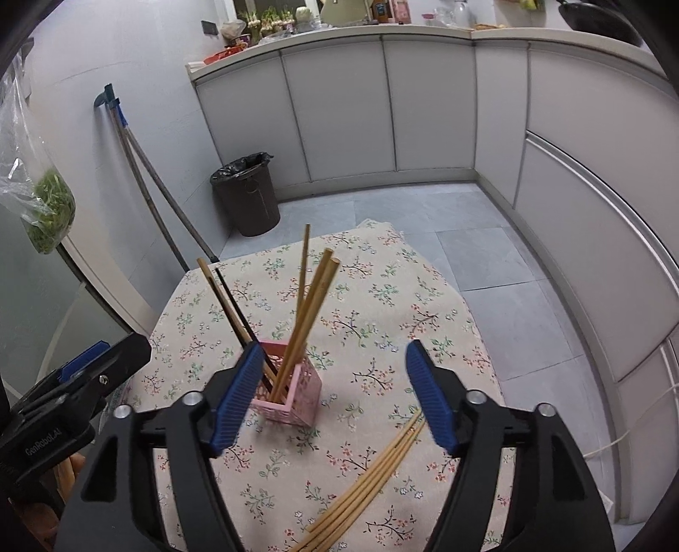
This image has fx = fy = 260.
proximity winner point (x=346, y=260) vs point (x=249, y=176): Point (x=346, y=260)
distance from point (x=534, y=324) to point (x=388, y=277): 52.4 centimetres
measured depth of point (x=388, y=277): 43.9 centimetres
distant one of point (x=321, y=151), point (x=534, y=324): Point (x=321, y=151)
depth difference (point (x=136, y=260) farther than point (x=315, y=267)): 9.3 centimetres
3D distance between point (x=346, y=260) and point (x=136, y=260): 59.0 centimetres
